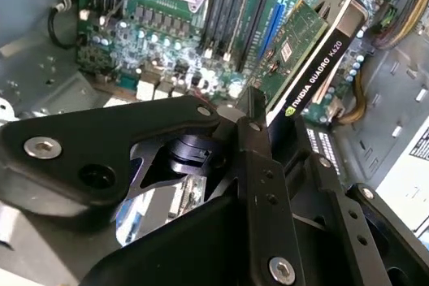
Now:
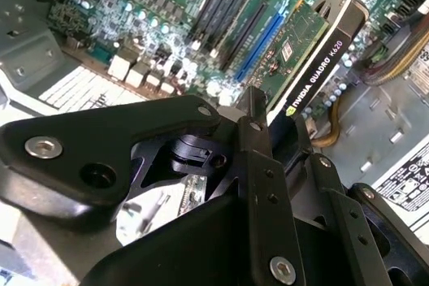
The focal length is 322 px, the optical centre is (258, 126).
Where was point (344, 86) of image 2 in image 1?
[361, 58]
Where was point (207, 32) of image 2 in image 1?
[216, 38]
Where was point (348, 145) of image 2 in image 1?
[377, 114]
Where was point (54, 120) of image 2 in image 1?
on the gripper
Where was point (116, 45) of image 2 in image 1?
[139, 71]
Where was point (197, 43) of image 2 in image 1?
[209, 51]
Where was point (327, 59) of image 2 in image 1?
moved
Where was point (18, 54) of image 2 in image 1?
[57, 99]
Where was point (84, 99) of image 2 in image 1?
hidden
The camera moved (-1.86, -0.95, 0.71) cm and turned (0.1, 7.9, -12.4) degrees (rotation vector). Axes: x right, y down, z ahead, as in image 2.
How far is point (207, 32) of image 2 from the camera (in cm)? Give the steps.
Same point in image 1: (216, 38)
Lens distortion: small
With the camera's turn undone = (216, 38) rotated by (-0.1, -7.9, 12.4) degrees = (191, 25)
Parallax in x = 191 - 207 = -16 px
Pixels from centre = 191 - 258 = -67 px
Depth = (focal length * move right - pixels from centre * move ahead) / parallax = (322 * (-1.86) - (-67) * 0.71) / (-16) = (-598.92 - (-47.57)) / (-16) = -551.35 / (-16) = 34.5 cm
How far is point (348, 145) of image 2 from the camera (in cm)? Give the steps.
Same point in image 1: (377, 114)
Lens distortion: small
With the camera's turn undone = (377, 114) rotated by (-0.1, -7.9, 12.4) degrees = (329, 135)
Parallax in x = 329 - 348 = -19 px
Pixels from centre = 329 - 258 = 71 px
Depth = (focal length * move right - pixels from centre * move ahead) / parallax = (322 * (-1.86) - 71 * 0.71) / (-19) = (-598.92 - 50.41) / (-19) = -649.33 / (-19) = 34.2 cm
